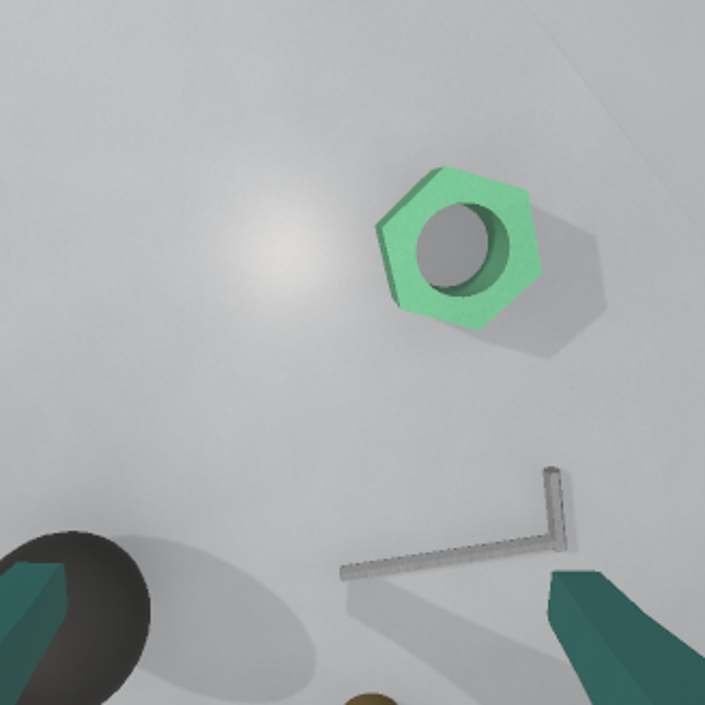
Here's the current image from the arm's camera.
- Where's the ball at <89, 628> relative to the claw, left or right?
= left
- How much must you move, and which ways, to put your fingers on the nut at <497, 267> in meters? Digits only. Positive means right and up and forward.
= (+0.035, +0.046, +0.029)
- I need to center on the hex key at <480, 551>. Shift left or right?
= right
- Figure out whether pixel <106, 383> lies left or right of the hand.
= left
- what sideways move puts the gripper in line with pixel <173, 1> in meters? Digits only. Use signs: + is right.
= -0.025
